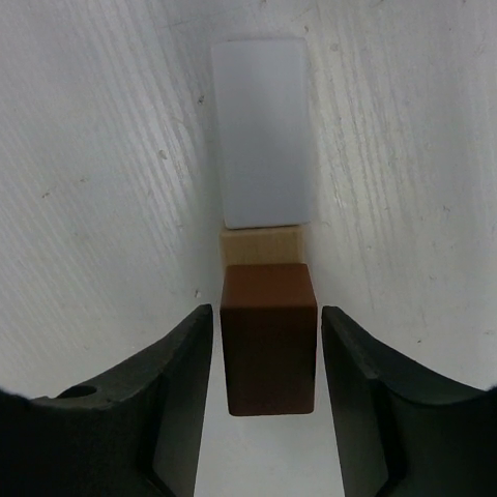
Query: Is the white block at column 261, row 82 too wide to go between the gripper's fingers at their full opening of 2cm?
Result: yes
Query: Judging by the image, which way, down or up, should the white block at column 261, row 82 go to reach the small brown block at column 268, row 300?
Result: down
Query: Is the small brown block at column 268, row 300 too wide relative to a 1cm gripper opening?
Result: yes
